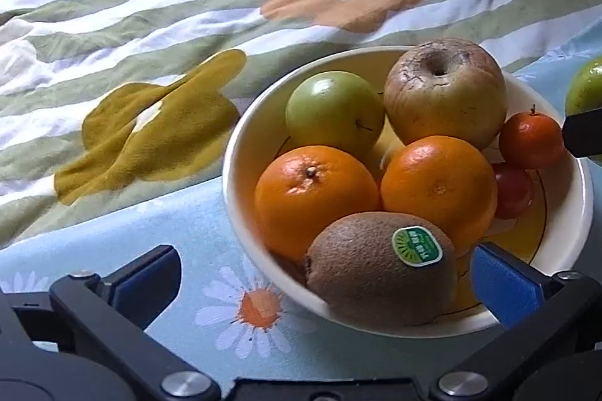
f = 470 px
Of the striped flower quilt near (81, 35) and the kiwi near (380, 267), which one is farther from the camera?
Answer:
The striped flower quilt
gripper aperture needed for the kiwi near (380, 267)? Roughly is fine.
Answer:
6 cm
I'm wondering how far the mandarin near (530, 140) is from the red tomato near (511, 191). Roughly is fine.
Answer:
3 cm
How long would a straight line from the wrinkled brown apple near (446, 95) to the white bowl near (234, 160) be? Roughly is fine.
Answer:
12 cm
